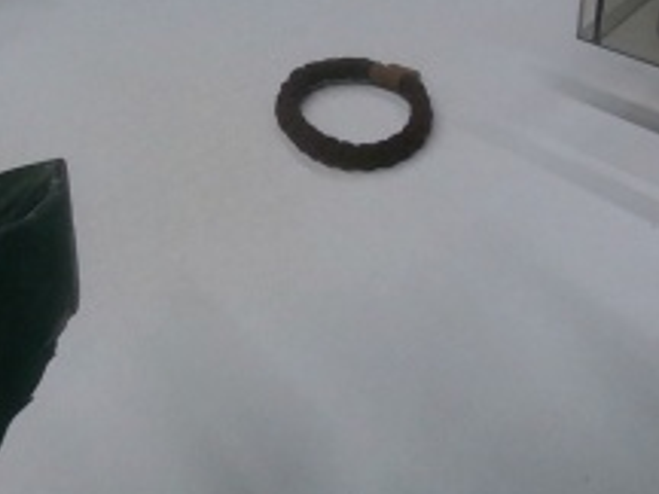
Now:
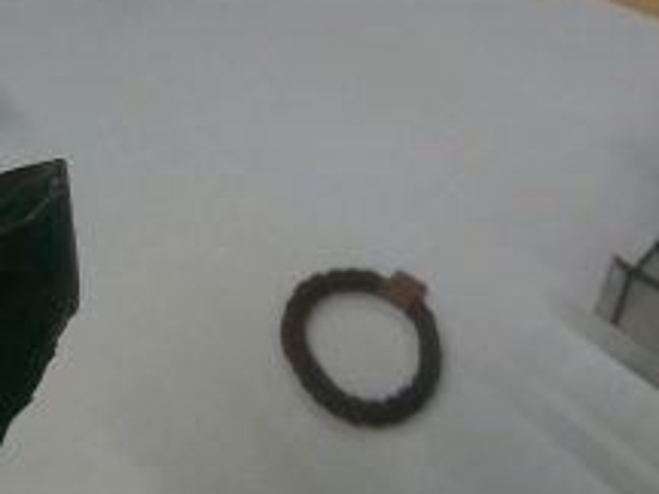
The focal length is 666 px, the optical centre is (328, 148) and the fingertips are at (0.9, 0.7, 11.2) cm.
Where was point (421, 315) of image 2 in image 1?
[412, 89]
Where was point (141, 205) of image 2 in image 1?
[146, 42]
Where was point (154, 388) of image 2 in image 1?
[152, 159]
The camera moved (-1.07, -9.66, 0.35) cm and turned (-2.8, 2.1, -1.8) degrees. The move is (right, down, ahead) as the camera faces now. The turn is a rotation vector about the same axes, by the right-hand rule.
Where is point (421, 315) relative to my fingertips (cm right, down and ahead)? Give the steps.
In image 1: (412, 89)
Lens distortion: small
With the camera's turn undone = (412, 89) rotated by (2.8, -2.1, 1.8) degrees = (390, 59)
Parallax in y = 59 - 315 = -256 px
Pixels from centre = 59 - 148 = -89 px
Depth = (focal length * move down - pixels from centre * move ahead) / parallax = (666 * (-9.66) - (-89) * 0.35) / (-256) = (-6433.56 - (-31.15)) / (-256) = -6402.41 / (-256) = 25.0 cm
Right of the camera = (x - centre x) * depth / focal length = (421 - 328) * 25.0 / 666 = 3.5 cm
Down from the camera = (y - centre y) * depth / focal length = (315 - 148) * 25.0 / 666 = 6.3 cm
Offset = (right, down, depth) - fingertips = (3.5, 6.3, 25.0) - (0.9, 0.7, 11.2) = (2.6, 5.6, 13.8) cm
Between the fingers? no
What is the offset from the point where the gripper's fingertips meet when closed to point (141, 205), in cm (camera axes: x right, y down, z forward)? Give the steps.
In image 1: (146, 42)
Lens distortion: small
With the camera's turn undone = (146, 42) rotated by (2.8, -2.1, 1.8) degrees = (122, 1)
Parallax in y = 1 - 205 = -204 px
Pixels from centre = 1 - 148 = -147 px
Depth = (focal length * move down - pixels from centre * move ahead) / parallax = (666 * (-9.66) - (-147) * 0.35) / (-204) = (-6433.56 - (-51.45)) / (-204) = -6382.11 / (-204) = 31.3 cm
Right of the camera = (x - centre x) * depth / focal length = (141 - 328) * 31.3 / 666 = -8.8 cm
Down from the camera = (y - centre y) * depth / focal length = (205 - 148) * 31.3 / 666 = 2.7 cm
Offset = (right, down, depth) - fingertips = (-8.8, 2.7, 31.3) - (0.9, 0.7, 11.2) = (-9.7, 2.0, 20.1) cm
Between the fingers? no
